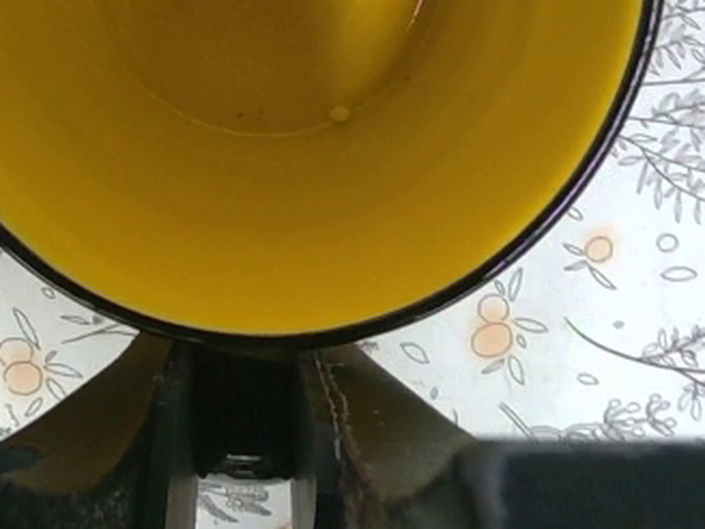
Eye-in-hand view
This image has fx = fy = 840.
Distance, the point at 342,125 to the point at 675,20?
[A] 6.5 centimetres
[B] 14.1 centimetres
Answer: B
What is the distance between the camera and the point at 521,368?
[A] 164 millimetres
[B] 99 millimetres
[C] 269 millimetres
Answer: C
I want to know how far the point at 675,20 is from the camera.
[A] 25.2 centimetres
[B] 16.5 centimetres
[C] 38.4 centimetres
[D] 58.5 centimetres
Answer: A
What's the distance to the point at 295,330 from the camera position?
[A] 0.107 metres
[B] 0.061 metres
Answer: A
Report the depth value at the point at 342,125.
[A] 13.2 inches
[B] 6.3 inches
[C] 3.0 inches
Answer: B
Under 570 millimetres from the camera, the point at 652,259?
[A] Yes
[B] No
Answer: A
